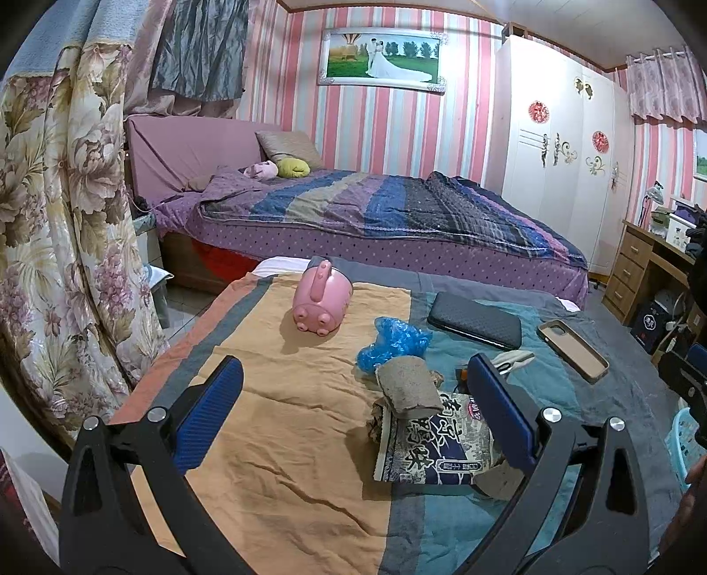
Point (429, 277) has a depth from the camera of 0.513 m.
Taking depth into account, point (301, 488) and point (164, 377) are 0.200 m apart.
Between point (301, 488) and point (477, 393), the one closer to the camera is point (477, 393).
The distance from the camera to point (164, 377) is 0.246 m.
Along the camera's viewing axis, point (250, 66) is 1.835 m out.
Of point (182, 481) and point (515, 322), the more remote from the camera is point (515, 322).
